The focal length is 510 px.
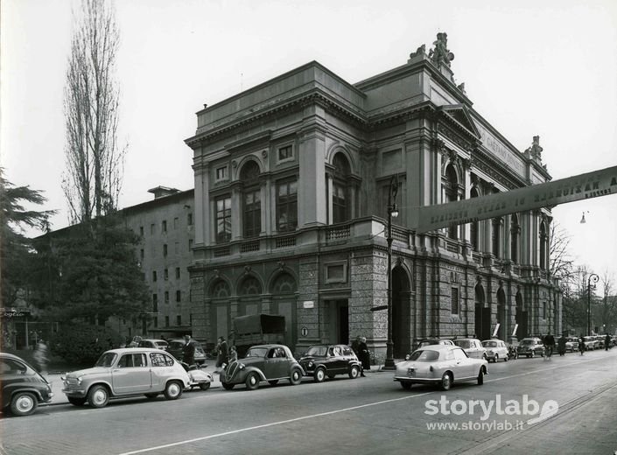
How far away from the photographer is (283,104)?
103 feet

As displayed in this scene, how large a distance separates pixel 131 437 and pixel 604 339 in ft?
190

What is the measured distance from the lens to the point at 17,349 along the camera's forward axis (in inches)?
1232

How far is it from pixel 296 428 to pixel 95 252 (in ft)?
61.7

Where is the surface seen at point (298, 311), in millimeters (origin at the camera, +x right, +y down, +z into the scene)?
(-563, 4884, 29922)

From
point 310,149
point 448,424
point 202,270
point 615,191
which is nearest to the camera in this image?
point 448,424

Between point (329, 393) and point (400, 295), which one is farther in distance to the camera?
point (400, 295)

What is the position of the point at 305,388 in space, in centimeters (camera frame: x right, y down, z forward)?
(-9, 554, 1767)

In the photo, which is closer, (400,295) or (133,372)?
(133,372)

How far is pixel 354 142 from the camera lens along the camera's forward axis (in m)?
33.2

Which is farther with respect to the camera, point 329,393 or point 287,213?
point 287,213

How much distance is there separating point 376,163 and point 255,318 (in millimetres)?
13586

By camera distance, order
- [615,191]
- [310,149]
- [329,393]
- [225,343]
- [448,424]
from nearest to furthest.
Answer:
[448,424] → [329,393] → [615,191] → [225,343] → [310,149]

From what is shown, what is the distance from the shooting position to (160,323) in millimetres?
55219

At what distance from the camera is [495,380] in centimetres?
1939

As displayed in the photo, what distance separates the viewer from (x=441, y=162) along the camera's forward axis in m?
33.5

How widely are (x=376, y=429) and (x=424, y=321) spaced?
21765 mm

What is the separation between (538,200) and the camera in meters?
22.9

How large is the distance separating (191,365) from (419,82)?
72.3ft

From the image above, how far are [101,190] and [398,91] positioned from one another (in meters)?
19.2

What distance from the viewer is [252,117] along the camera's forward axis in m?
33.4

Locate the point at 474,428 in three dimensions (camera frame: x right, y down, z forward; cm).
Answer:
(338, 409, 1042)

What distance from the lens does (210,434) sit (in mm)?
9797
